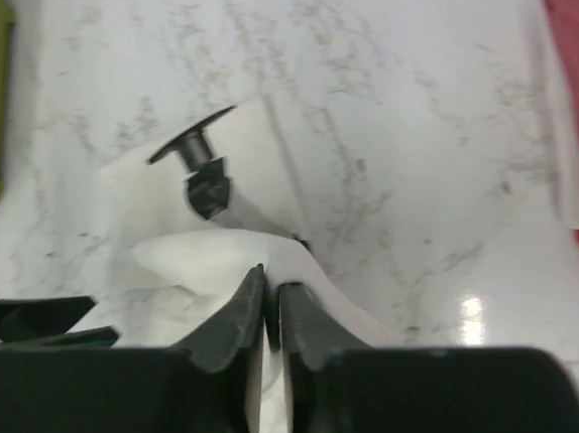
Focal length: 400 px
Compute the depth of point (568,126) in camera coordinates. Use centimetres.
30.0 centimetres from the camera.
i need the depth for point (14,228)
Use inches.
Roughly 21.2 inches from the viewpoint.
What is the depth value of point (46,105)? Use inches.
21.1 inches or so.
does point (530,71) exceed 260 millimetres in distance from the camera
Yes
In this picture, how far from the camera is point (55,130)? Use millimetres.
Approximately 527 millimetres.
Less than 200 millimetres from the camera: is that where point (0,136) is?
No
